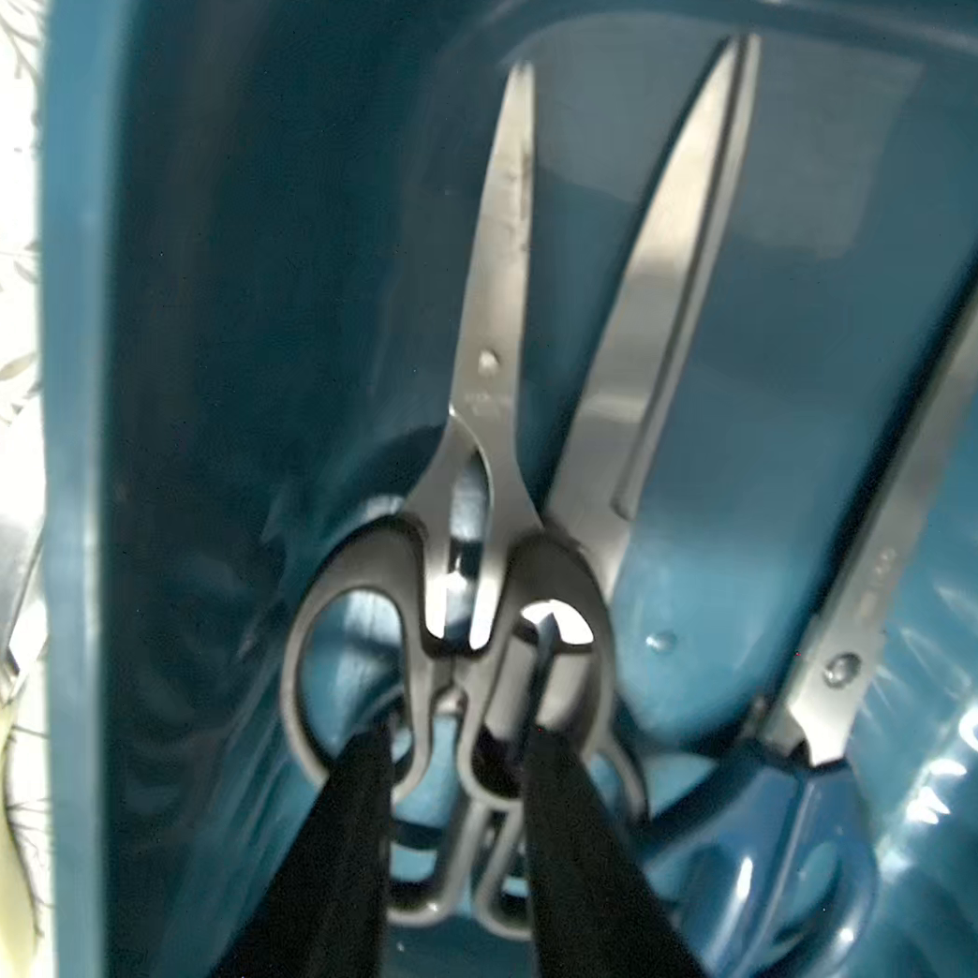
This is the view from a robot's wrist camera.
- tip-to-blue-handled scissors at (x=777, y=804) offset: right 6.5 cm; down 4.2 cm; forward 2.2 cm
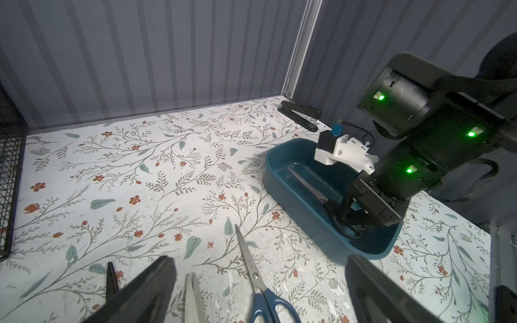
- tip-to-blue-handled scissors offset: right 1.1 cm; down 16.5 cm; forward 6.8 cm
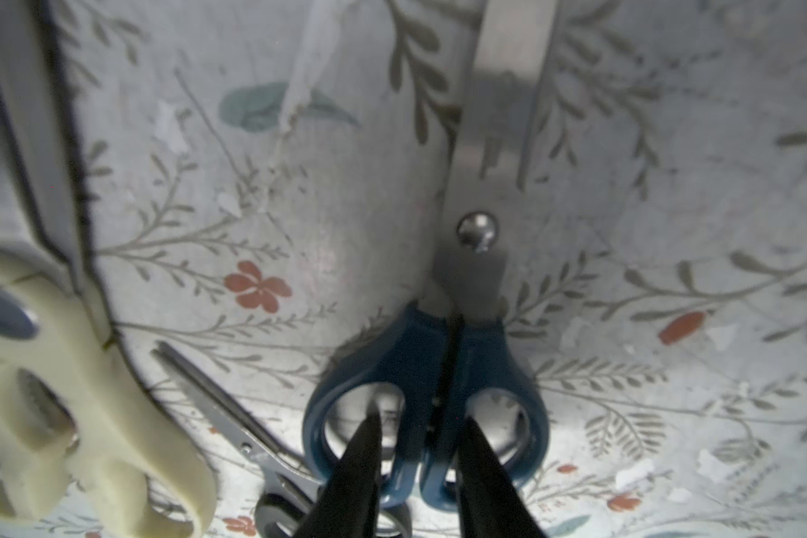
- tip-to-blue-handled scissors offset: right 0.6 cm; up 3.0 cm; back 0.2 cm
